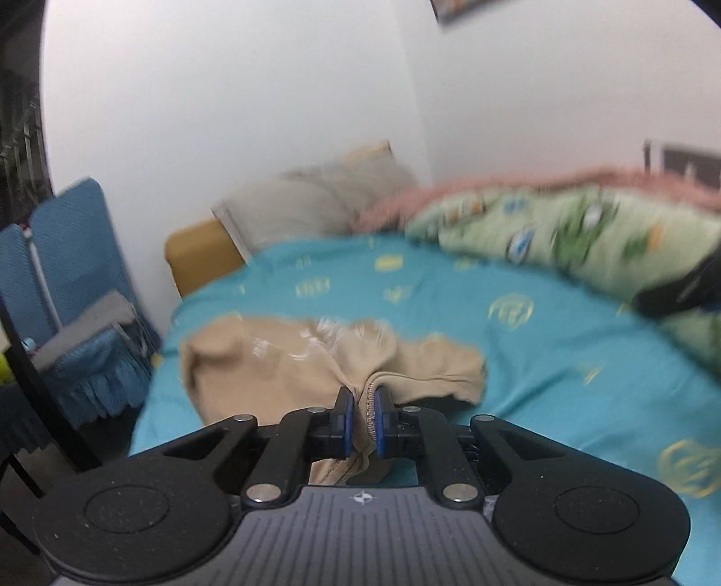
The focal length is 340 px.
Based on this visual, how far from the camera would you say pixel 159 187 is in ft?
3.17

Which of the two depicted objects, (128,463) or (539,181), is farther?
(539,181)

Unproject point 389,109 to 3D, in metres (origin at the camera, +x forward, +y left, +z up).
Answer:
(1.190, -0.107, 0.840)

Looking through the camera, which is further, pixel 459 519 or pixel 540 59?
pixel 540 59

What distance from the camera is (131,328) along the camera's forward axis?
2.663ft

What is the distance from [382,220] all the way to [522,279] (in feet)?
1.68

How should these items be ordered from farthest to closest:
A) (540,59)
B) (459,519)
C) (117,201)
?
(117,201) > (540,59) > (459,519)

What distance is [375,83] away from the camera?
1.13 m

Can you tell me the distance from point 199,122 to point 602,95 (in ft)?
4.09

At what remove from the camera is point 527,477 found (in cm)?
6.1

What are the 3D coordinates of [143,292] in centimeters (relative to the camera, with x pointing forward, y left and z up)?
(105.4, 81.1, 8.1)

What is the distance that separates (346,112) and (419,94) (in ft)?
1.08

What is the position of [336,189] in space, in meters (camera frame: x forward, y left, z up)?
(1.020, 0.085, 0.400)

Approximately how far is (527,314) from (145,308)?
4.017ft

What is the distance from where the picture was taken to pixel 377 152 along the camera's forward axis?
1.16 m

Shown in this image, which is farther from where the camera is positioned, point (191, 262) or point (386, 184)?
point (386, 184)

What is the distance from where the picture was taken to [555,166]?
781 mm

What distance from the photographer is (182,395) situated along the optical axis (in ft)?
1.38

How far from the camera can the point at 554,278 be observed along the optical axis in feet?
1.72

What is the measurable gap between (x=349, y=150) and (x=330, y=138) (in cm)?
9.1

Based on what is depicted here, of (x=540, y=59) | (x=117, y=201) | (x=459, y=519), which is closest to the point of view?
(x=459, y=519)

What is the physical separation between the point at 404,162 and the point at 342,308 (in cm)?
96.3

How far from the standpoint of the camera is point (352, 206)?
103.0cm
